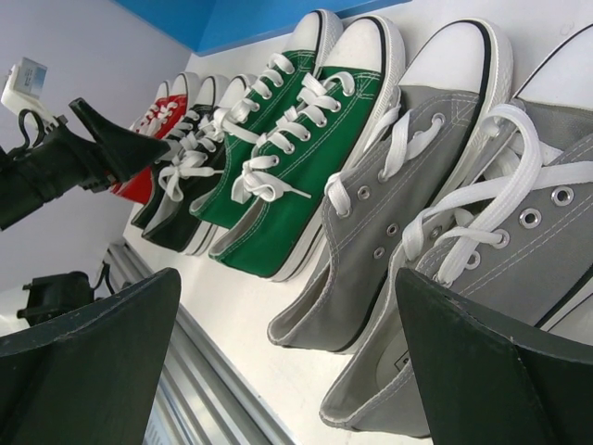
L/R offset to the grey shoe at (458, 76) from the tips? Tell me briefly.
Around 4 in to the right.

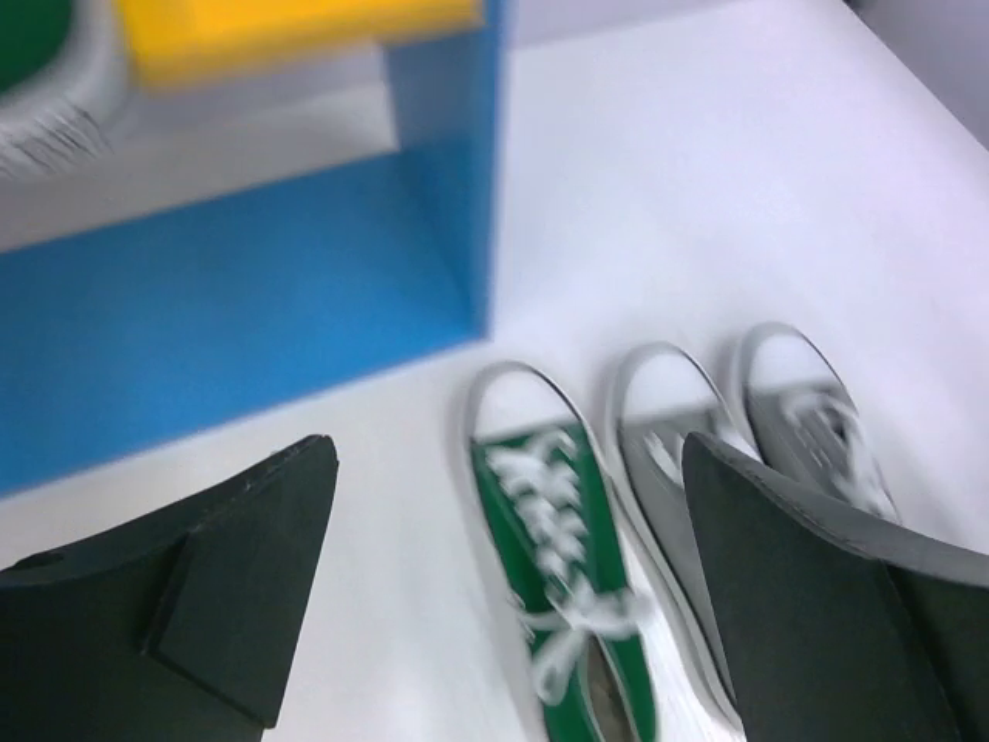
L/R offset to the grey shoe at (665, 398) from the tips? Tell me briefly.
Around 4 in to the right.

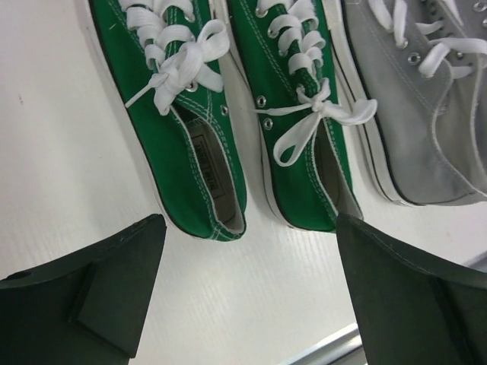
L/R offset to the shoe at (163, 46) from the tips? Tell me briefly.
Around 2 in to the left.

